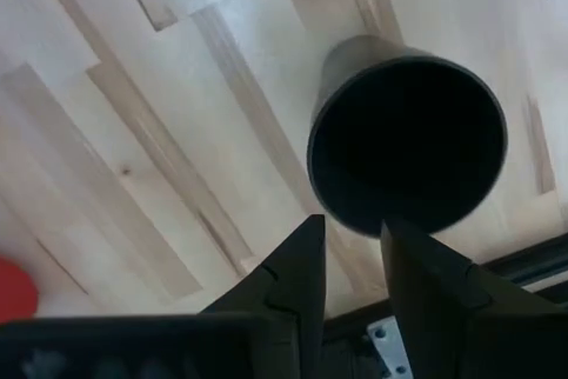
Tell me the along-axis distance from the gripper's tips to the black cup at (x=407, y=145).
0.132 m
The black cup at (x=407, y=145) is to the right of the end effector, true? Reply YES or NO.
YES
